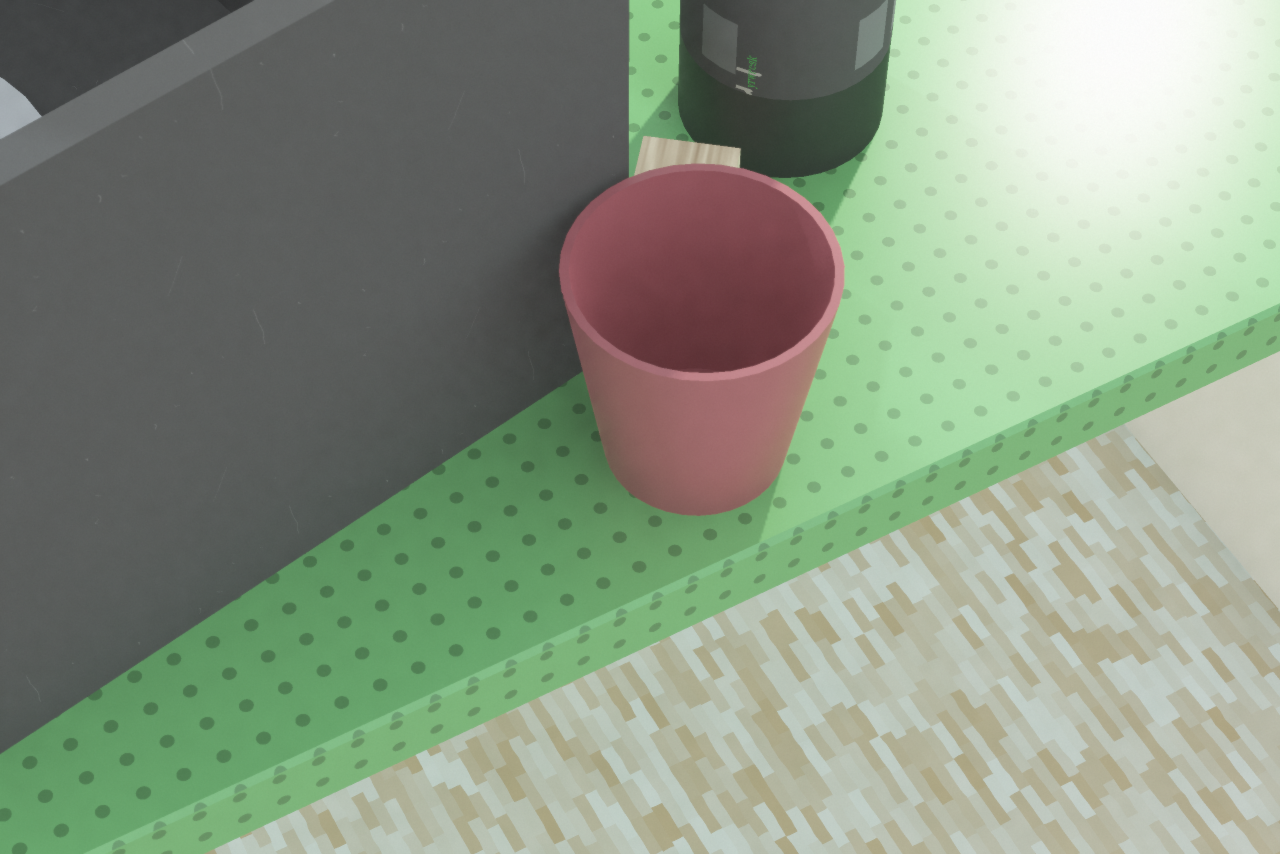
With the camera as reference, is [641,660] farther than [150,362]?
Yes

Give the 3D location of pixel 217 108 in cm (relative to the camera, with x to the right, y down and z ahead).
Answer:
(-10.8, -8.2, 64.9)

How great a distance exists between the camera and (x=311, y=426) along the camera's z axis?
77.1cm

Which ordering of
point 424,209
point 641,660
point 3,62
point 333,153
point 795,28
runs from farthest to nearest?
point 641,660 → point 3,62 → point 795,28 → point 424,209 → point 333,153

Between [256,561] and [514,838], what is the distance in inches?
32.43

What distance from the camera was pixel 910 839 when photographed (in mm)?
1593

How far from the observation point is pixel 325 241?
716 mm

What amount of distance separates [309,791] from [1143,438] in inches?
43.07

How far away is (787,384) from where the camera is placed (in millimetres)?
767

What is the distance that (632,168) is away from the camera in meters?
0.917

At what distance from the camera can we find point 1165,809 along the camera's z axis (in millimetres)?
1607

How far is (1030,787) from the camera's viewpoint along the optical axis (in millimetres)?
1616

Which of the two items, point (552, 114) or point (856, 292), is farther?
point (856, 292)

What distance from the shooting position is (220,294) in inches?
27.53

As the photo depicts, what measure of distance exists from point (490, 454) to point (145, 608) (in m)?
0.130

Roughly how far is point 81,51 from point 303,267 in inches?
10.76

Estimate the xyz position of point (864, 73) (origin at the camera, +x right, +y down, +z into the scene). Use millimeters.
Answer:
(79, -124, 887)
